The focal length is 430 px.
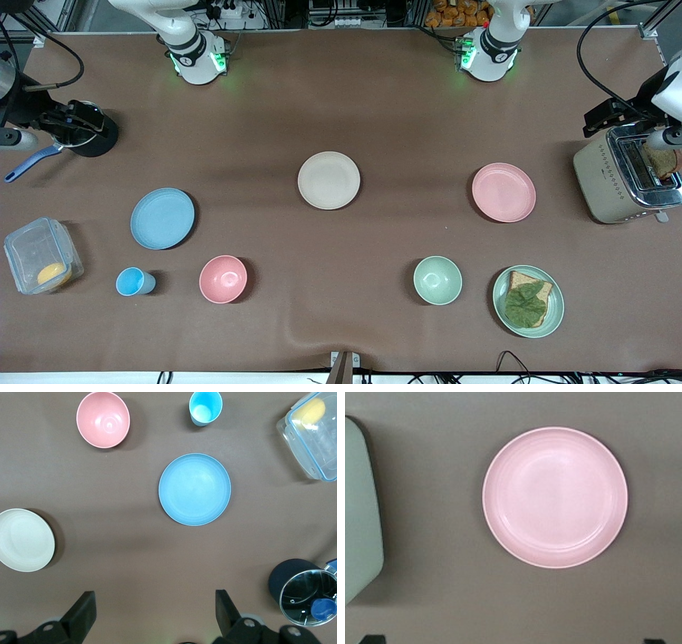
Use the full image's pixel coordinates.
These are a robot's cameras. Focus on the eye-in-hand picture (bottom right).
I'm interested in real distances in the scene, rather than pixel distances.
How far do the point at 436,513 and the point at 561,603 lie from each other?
0.229 meters

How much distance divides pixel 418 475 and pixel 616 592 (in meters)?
0.337

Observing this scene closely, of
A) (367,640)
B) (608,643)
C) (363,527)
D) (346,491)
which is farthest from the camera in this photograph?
(608,643)

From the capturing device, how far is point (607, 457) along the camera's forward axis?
22.79 inches

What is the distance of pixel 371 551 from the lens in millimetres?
605

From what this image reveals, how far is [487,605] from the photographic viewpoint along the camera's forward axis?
66.7 centimetres

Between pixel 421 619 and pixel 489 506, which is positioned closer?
pixel 489 506

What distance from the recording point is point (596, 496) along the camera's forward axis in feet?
1.968

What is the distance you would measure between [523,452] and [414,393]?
0.556ft

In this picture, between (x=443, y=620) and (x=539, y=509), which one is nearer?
(x=539, y=509)

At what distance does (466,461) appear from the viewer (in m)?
0.614

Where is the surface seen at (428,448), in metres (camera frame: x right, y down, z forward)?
(-0.119, -0.099, 0.615)

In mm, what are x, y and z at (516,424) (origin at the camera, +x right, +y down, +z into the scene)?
(4, -129, 593)

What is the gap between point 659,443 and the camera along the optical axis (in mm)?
577

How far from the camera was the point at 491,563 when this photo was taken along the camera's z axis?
650 mm

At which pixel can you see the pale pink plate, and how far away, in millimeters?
(555, 497), 608 millimeters

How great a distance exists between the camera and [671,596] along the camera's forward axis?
63.0 cm

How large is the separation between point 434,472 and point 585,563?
25.4 centimetres
